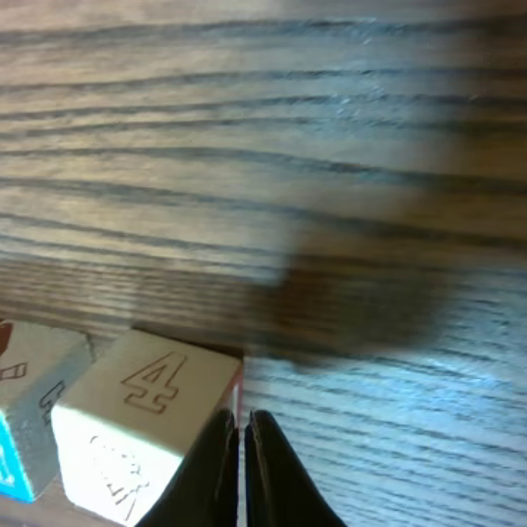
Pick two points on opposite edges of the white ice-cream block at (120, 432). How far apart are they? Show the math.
Actual span ≈ 4.2 cm
Edge pixels: (70, 498), (189, 345)
Span in pixels = √((189 − 70)² + (498 − 345)²) = 194 px
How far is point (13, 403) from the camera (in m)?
0.104
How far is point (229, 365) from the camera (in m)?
0.107
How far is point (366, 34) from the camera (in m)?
0.073
